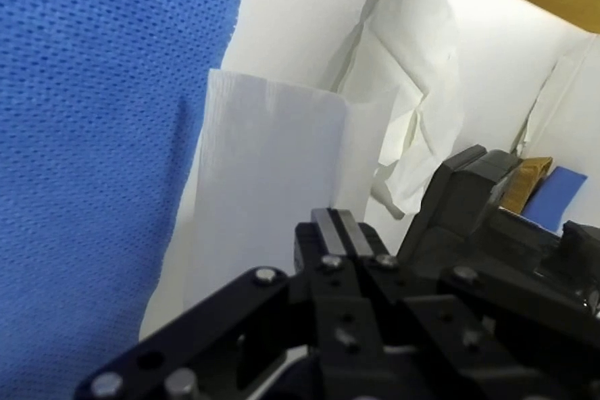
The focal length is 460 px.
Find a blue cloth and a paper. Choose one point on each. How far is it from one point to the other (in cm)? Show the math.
Blue cloth: at (552, 198), depth: about 130.5 cm
Paper: at (398, 71), depth: about 38.2 cm
Difference in the image plane: about 76.1 cm
Depth difference = 130.5 - 38.2 = 92.3 cm
Straight-line distance = sqrt(difference in the image plane^2 + depth difference^2) = sqrt(76.1^2 + 92.3^2) = 119.6 cm
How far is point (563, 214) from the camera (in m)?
1.354
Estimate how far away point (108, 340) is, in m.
0.261
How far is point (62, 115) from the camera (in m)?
0.176
